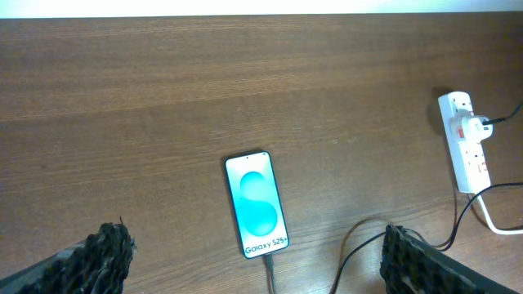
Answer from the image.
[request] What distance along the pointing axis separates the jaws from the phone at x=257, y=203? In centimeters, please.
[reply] about 26.7 cm
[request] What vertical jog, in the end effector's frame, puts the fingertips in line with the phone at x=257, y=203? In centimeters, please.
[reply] down: 19.2 cm
